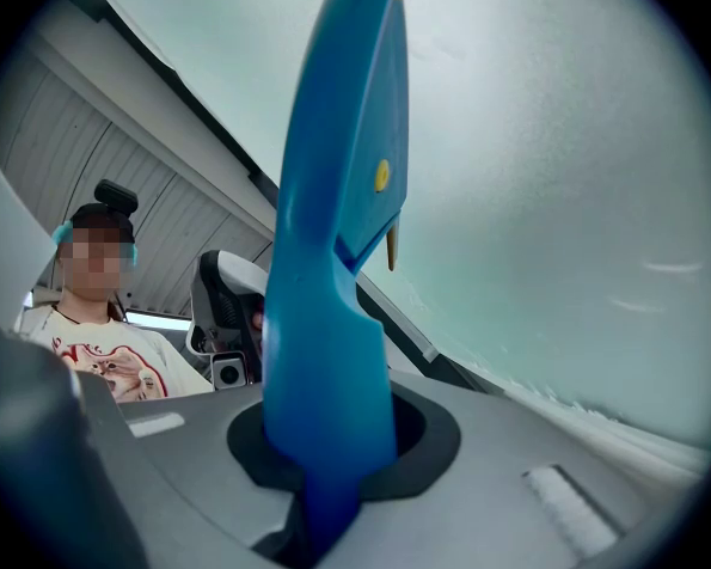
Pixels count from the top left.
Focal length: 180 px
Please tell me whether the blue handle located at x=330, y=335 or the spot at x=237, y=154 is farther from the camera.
The spot at x=237, y=154
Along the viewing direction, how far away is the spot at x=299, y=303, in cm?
~6.0cm
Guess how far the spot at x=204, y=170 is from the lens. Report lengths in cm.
~97.2cm
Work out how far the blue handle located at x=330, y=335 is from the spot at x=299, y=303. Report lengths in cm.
~1.5cm
